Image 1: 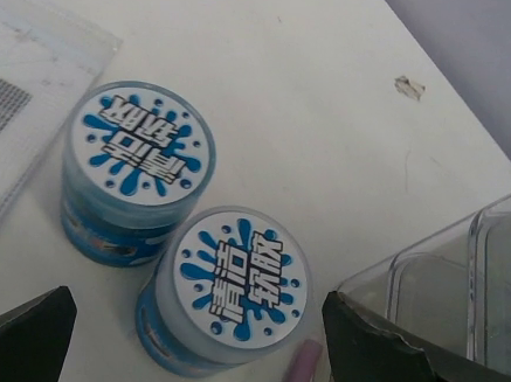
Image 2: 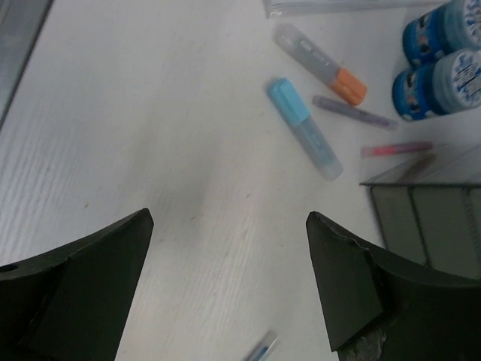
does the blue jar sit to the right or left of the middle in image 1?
left

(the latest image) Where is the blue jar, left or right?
right

